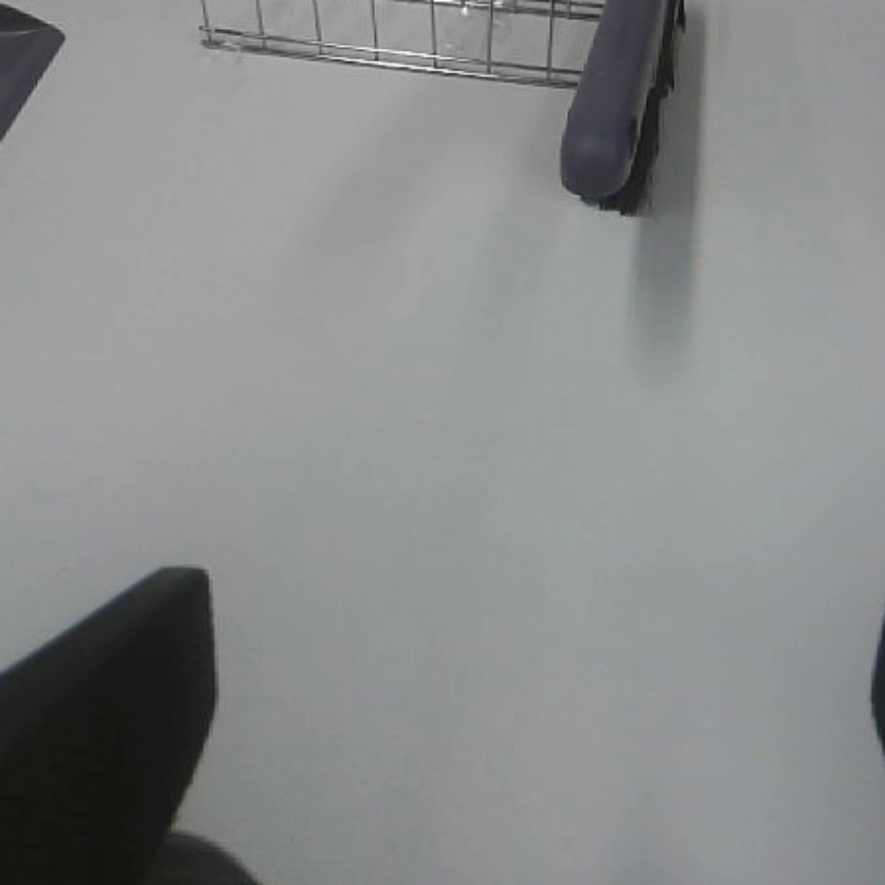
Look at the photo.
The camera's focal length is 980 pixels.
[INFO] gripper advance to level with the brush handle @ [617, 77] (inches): 12.5
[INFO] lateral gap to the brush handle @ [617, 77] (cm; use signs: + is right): 3.5
